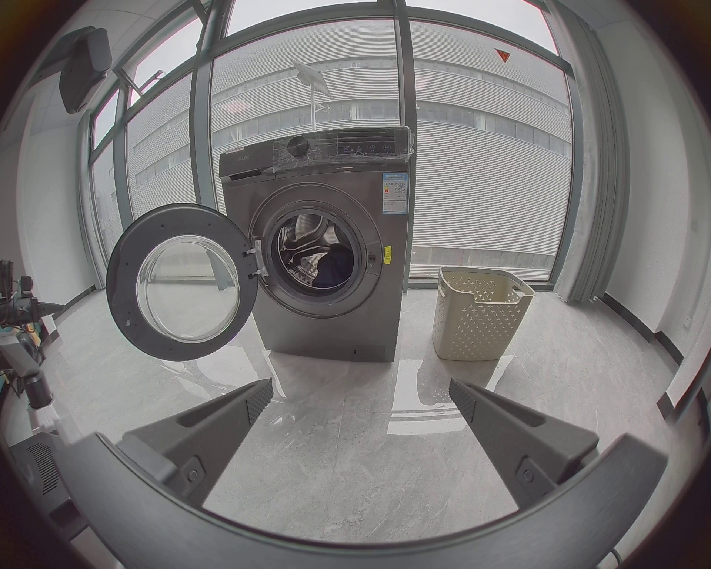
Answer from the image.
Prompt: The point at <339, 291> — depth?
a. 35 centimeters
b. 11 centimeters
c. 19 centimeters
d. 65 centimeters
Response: d

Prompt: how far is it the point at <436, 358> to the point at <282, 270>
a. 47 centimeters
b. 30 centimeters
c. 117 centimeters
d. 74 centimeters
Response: d

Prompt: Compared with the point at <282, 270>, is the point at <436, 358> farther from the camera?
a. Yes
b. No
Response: a

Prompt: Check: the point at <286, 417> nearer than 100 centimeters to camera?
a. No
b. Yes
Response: b

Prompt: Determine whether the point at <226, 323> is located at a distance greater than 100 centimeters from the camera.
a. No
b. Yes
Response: a

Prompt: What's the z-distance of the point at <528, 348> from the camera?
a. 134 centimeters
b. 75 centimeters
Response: b

